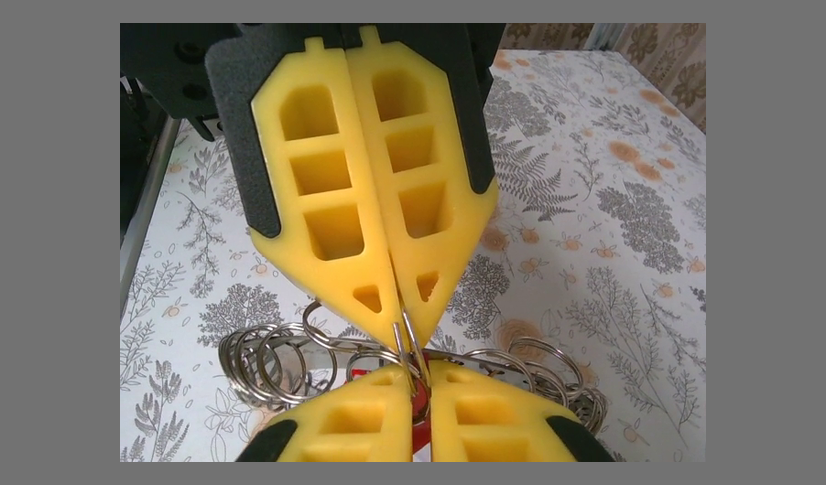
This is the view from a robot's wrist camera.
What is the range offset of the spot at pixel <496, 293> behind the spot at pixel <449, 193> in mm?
247 millimeters

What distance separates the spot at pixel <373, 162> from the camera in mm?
71 millimeters

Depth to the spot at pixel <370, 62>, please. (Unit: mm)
70 millimeters

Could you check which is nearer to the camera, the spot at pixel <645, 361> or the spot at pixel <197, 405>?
The spot at pixel <197, 405>

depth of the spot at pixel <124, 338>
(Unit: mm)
264 millimeters

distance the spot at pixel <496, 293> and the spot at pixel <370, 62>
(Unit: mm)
276 millimeters

